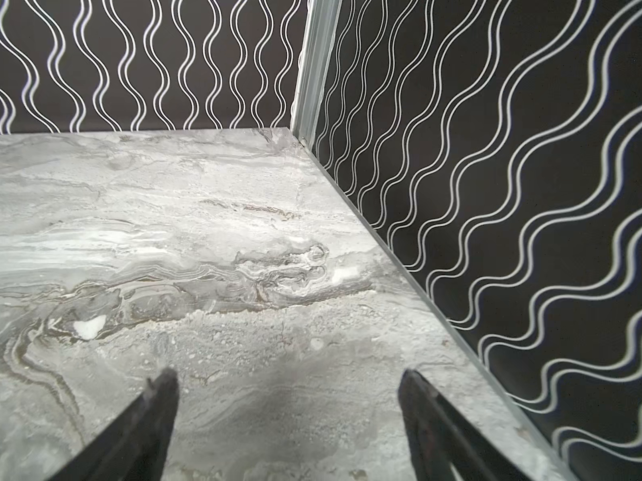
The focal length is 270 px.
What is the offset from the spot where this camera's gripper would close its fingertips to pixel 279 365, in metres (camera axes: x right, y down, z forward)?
(-0.020, 0.041, 0.111)

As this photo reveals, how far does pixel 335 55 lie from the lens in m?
0.45

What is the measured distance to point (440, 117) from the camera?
297mm

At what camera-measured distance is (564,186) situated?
216mm

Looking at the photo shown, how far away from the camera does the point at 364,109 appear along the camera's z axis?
400mm

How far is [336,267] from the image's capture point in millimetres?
286

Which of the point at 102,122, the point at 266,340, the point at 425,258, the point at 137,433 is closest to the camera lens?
the point at 137,433

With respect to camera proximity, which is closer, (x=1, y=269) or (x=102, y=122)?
(x=1, y=269)

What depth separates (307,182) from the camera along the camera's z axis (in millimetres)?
382

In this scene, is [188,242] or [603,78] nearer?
[603,78]

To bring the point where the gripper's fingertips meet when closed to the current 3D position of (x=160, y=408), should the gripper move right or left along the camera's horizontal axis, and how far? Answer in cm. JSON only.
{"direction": "left", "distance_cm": 3.5}

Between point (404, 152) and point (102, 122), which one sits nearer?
point (404, 152)

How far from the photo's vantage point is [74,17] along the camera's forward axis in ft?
0.99

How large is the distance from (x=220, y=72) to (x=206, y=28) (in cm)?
5.7

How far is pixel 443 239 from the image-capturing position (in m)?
0.31

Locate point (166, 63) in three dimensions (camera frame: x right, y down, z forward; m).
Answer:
(-0.233, -0.250, 0.378)

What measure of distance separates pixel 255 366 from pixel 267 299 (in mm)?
56

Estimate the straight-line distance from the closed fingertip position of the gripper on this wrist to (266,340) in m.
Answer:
0.13

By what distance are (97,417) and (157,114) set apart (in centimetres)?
41.2

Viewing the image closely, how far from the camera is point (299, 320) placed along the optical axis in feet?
0.77

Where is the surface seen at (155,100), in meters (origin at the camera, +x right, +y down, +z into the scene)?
(-0.265, -0.209, 0.398)

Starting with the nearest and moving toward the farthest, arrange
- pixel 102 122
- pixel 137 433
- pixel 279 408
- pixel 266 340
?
pixel 137 433, pixel 279 408, pixel 266 340, pixel 102 122

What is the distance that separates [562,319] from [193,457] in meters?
0.27

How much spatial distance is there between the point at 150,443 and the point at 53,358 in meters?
0.17

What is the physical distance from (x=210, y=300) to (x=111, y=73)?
365mm

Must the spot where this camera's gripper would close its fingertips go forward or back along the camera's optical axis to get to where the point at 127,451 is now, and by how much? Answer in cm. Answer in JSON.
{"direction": "back", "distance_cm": 3.4}

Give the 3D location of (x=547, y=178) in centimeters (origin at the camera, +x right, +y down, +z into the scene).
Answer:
(16.9, -4.4, 22.4)
